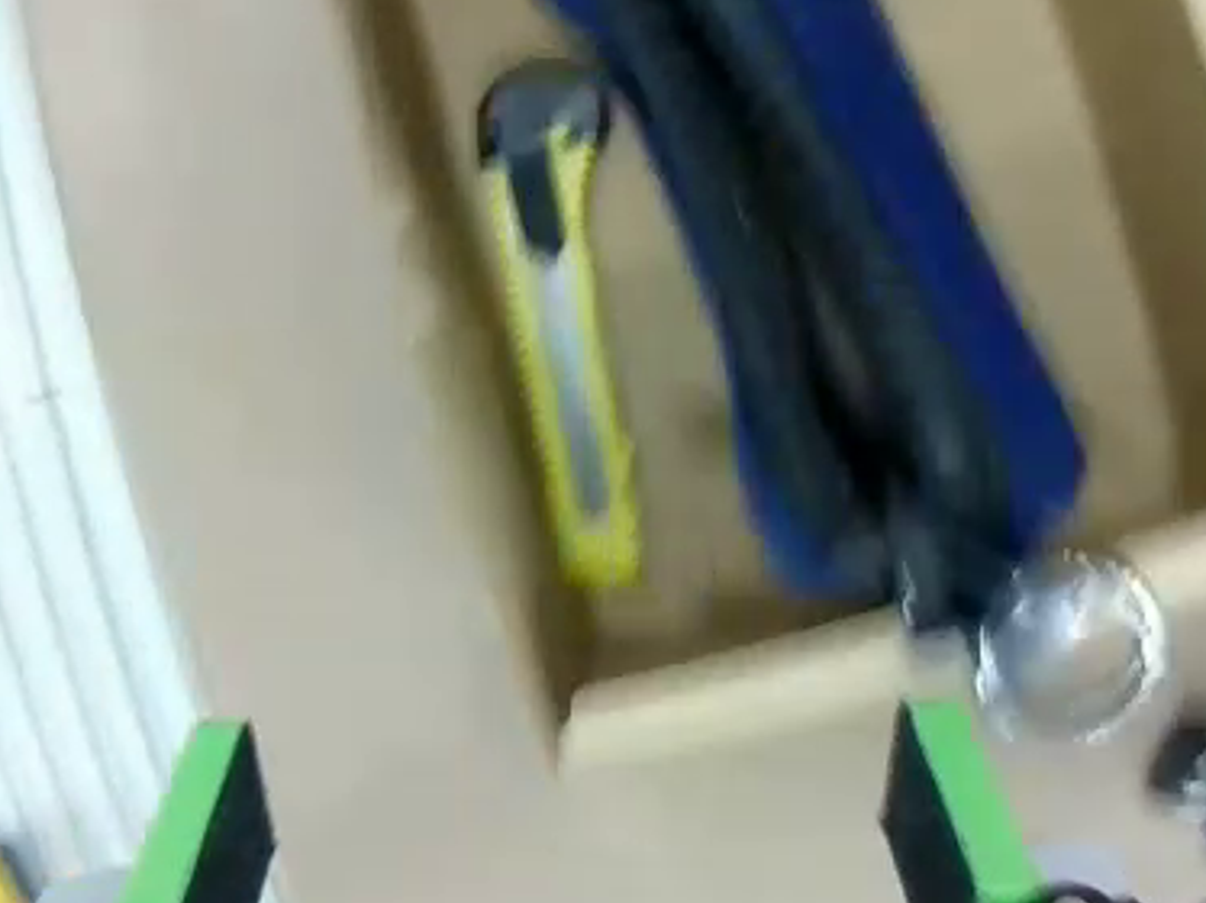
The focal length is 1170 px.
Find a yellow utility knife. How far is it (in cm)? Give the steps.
Location: (569, 366)
Edges: (538, 61), (577, 585)
Apparent size = sqrt((577 - 538)^2 + (585 - 61)^2) = 525 px
Physical size: about 14.7 cm
Distance from the camera = focal length * physical size / apparent size = 1170 * 14.7 / 525 = 32.8 cm
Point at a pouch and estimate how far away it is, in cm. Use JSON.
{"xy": [801, 191], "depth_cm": 21.8}
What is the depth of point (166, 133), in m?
0.340
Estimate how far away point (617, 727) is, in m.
0.248
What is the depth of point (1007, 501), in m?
0.221
